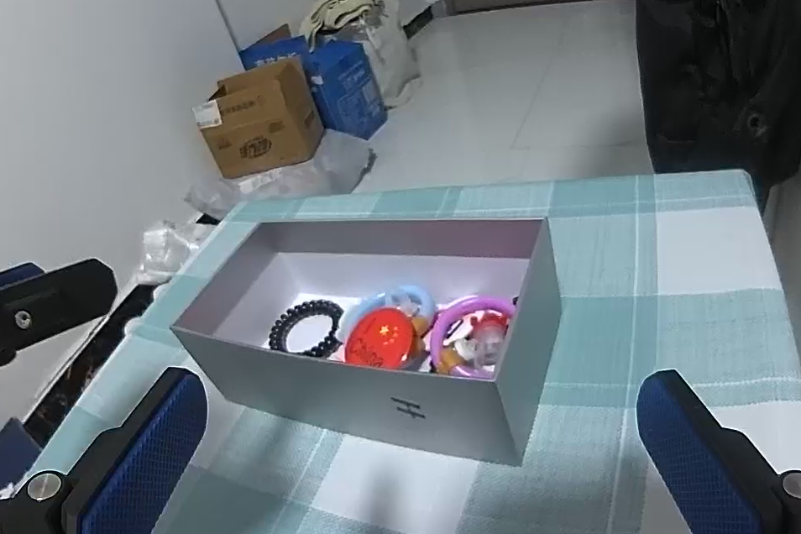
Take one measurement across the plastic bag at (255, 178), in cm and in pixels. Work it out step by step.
Physical size ≈ 49.6 cm
Edges: (188, 192), (372, 154)
Size in pixels = √((372 - 188)² + (192 - 154)²) = 188 px
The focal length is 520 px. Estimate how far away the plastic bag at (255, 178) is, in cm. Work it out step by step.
Distance = focal length · physical size / size in pixels = 520 · 49.6 / 188 = 137.2 cm
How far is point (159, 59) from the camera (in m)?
1.145
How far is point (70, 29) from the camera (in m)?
0.902
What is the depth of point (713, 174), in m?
0.321
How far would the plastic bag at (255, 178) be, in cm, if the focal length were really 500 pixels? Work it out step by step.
Distance = focal length · physical size / size in pixels = 500 · 49.6 / 188 = 131.9 cm
